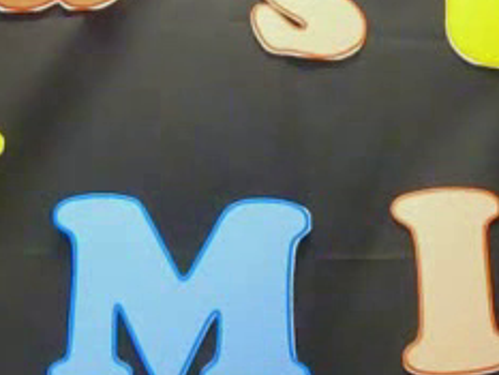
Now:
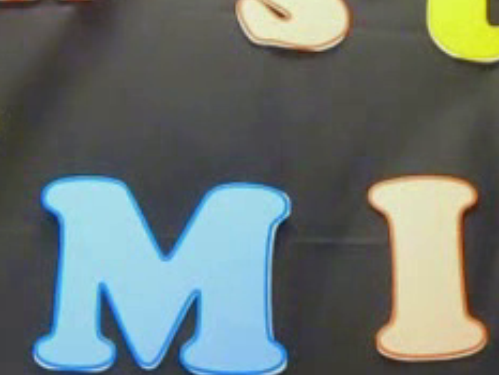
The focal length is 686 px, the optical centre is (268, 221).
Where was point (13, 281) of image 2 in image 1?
[26, 303]
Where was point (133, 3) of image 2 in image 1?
[144, 13]
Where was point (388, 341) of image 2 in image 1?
[415, 359]
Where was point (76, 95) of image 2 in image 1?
[86, 109]
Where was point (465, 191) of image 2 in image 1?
[490, 202]
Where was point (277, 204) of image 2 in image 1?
[297, 219]
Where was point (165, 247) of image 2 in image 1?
[183, 266]
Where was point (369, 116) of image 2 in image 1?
[389, 127]
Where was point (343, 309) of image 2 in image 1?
[368, 326]
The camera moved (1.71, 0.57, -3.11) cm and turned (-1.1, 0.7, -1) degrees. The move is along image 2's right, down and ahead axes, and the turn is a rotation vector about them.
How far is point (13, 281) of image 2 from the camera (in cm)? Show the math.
Match in image 1: (26, 303)
Lens distortion: too large to triangulate
Estimated depth ≈ 88.3 cm
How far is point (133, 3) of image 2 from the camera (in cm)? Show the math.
Match in image 1: (144, 13)
Lens distortion: too large to triangulate
Estimated depth ≈ 100.2 cm
